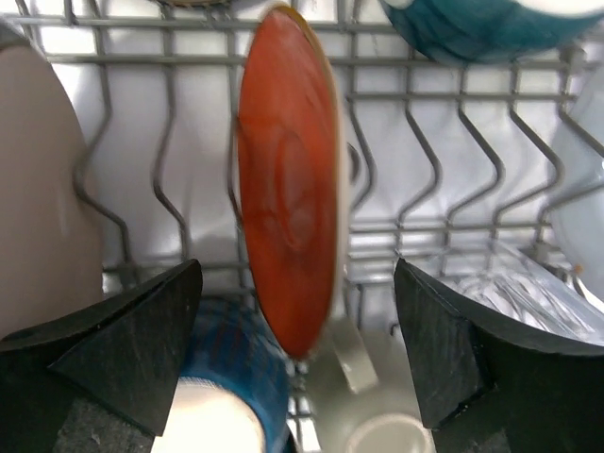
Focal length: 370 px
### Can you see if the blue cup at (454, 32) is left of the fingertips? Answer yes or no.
No.

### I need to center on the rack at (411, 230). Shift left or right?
Right, no doubt.

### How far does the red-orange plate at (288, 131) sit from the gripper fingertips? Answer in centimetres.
5.9 cm away.

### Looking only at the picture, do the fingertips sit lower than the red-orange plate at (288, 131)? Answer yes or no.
Yes.

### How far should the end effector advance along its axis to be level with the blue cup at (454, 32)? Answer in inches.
That'd be 2.8 in.

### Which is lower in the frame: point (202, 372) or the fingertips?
Point (202, 372) is lower in the frame.

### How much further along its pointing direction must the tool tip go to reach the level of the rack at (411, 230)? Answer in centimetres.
5.0 cm from the fingertips.

